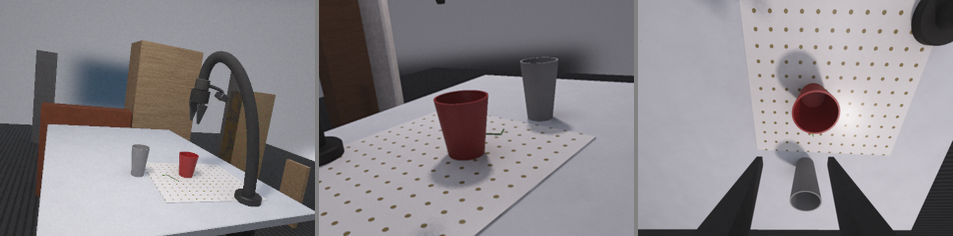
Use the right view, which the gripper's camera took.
<question>Camera-to-spot at (928, 213) range? Answer in cm. Return JSON.</question>
<answer>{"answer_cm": 180.1}</answer>
<question>Camera-to-spot at (882, 190) range? Answer in cm. Return JSON.</question>
<answer>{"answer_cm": 46.1}</answer>
<question>Camera-to-cup at (815, 110) range? Answer in cm. Return JSON.</question>
<answer>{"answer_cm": 32.9}</answer>
<question>Camera-to-spot at (889, 47) range? Answer in cm. Return JSON.</question>
<answer>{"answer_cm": 28.2}</answer>
